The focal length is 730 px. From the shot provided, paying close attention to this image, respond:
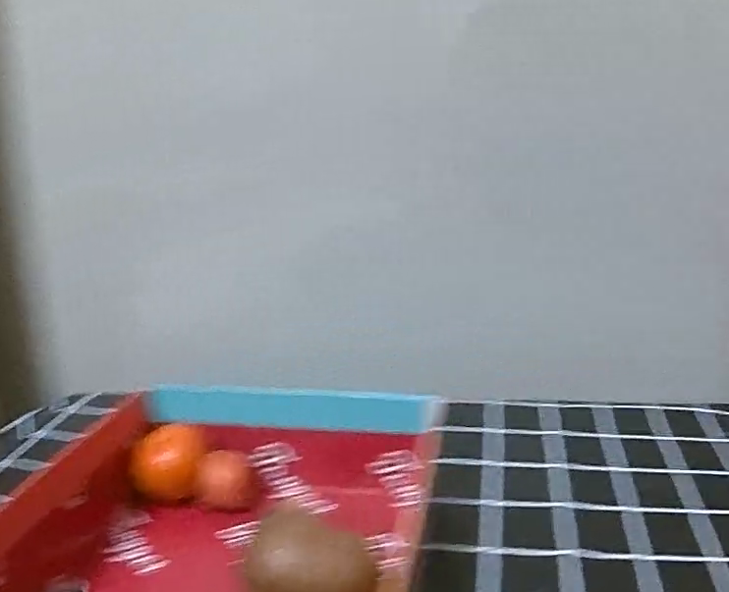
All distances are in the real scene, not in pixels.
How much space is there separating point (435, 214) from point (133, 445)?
0.912 feet

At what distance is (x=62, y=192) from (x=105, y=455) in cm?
31.1

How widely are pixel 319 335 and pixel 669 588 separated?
34.4cm

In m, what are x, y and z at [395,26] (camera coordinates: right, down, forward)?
(0.025, -0.199, 0.516)

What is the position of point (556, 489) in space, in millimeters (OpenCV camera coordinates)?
(110, 106, 395)

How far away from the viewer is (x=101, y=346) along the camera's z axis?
61.0 centimetres

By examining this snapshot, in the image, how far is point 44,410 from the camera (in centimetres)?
57.3

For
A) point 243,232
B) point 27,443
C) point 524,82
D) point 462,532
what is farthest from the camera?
point 243,232

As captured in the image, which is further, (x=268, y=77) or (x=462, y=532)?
(x=268, y=77)

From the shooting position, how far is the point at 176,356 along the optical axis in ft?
1.966

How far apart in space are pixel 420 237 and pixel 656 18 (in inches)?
9.73

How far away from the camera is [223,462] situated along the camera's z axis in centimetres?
36.8

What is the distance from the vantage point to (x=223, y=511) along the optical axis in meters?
0.374

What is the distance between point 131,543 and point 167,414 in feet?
0.273

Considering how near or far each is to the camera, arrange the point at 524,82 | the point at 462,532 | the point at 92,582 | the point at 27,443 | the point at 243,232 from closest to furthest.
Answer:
1. the point at 92,582
2. the point at 462,532
3. the point at 27,443
4. the point at 524,82
5. the point at 243,232

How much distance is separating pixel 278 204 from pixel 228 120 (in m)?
0.077

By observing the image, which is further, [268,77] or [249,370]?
[249,370]

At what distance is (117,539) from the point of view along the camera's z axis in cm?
34.7

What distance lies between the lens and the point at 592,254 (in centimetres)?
52.7

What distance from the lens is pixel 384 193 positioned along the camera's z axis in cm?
54.4

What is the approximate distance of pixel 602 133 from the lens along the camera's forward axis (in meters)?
0.508

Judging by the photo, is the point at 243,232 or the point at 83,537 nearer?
the point at 83,537

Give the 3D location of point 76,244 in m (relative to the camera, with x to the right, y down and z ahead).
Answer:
(-0.244, -0.049, 0.594)
